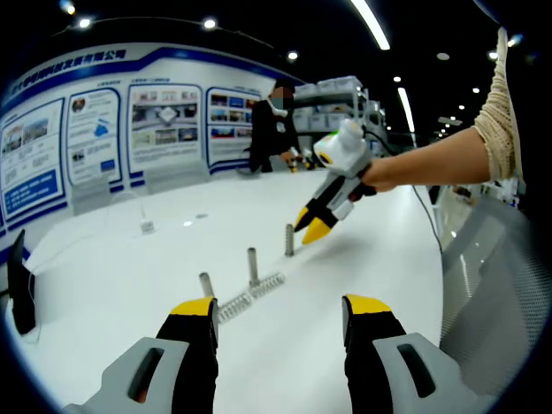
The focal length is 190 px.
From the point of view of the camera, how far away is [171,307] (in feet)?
0.637

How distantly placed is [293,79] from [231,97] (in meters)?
1.484

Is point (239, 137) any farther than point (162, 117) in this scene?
Yes

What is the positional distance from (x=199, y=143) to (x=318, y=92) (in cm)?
173.8

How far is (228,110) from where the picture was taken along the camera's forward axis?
227.0 centimetres

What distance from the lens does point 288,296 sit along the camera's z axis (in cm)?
22.7

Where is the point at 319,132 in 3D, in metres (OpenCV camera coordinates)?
(0.646, -1.108, 2.573)

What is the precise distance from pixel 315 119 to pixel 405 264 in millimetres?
2717

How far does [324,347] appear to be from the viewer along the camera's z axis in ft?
0.485

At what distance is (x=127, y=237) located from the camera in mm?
377

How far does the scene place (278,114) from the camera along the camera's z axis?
4.257 ft

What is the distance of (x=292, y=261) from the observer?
307mm

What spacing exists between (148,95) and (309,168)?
1926mm

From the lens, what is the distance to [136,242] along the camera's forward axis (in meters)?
0.354

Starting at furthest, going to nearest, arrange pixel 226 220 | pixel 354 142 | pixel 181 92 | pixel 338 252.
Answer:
pixel 181 92 > pixel 226 220 > pixel 338 252 > pixel 354 142

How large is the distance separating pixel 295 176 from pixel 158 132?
1634 millimetres

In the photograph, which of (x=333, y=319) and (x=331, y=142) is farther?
(x=331, y=142)

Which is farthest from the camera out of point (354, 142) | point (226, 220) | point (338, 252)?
point (226, 220)

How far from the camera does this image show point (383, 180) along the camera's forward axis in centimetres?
26.3

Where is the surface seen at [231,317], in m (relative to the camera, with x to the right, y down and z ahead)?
(-0.053, 0.131, 0.191)

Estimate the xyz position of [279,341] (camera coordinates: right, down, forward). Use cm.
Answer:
(0.3, 14.0, 16.0)

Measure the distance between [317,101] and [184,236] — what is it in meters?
2.776

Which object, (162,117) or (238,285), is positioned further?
(162,117)
